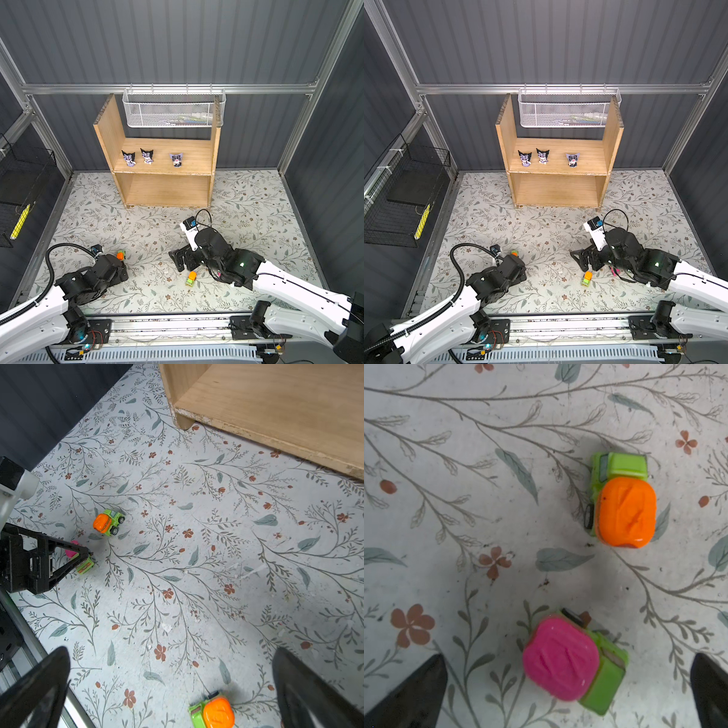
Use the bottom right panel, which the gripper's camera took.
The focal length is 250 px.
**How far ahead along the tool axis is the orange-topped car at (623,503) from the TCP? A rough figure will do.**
4 cm.

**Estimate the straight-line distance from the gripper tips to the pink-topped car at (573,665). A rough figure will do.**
1 cm.

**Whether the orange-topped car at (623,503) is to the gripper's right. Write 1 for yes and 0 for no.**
1

